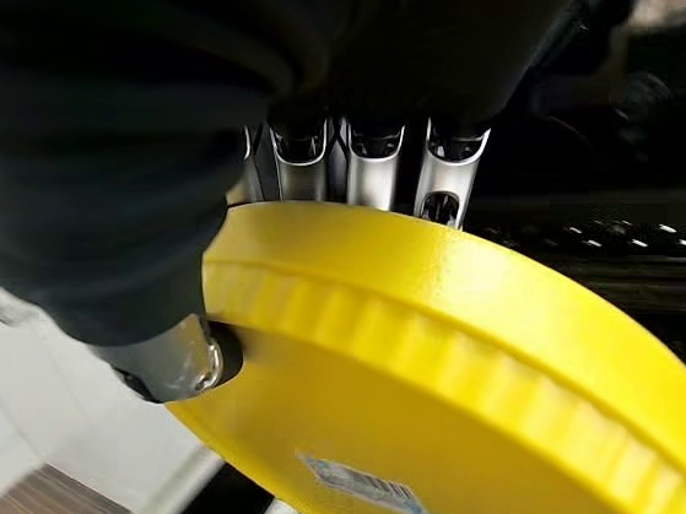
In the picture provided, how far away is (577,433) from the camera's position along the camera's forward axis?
68 mm

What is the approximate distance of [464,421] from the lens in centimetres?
7.2

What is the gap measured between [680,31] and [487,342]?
0.483 ft

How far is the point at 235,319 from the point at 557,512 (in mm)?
84

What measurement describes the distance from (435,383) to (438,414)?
1.0cm

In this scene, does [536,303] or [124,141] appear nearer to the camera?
[124,141]

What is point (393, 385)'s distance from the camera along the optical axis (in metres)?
0.075

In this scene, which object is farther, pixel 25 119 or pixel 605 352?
pixel 605 352

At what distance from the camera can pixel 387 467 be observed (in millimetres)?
114

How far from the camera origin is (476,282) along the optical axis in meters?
0.078

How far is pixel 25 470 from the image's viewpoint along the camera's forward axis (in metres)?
0.776

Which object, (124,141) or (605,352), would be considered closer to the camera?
(124,141)

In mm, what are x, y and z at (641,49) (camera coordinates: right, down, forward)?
(108, -75, 146)

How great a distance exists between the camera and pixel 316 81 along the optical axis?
0.065m

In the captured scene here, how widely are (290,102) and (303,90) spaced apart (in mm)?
21

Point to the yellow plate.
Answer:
[476,385]

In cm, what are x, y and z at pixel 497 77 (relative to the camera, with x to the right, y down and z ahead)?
(2.8, -3.3, 7.4)

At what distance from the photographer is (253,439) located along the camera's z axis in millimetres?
162
